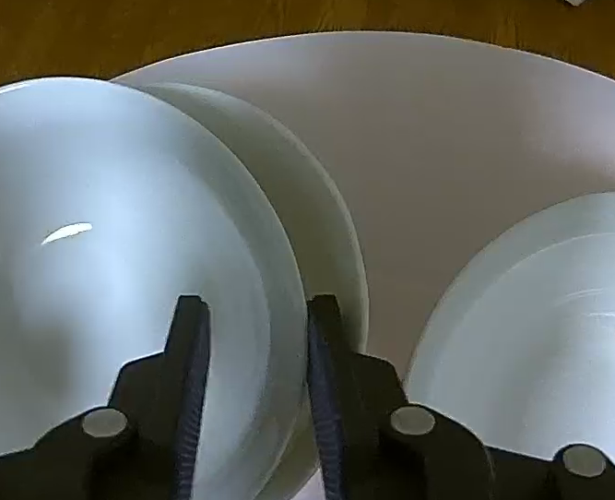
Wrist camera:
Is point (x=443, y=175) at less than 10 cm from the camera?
nope
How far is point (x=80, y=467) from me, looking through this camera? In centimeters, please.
roughly 6.7 cm
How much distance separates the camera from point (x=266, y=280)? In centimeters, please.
roughly 11.8 cm
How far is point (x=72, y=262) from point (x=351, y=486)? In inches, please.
roughly 4.1 in
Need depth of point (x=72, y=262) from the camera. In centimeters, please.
roughly 14.7 cm
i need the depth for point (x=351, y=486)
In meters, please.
roughly 0.076 m
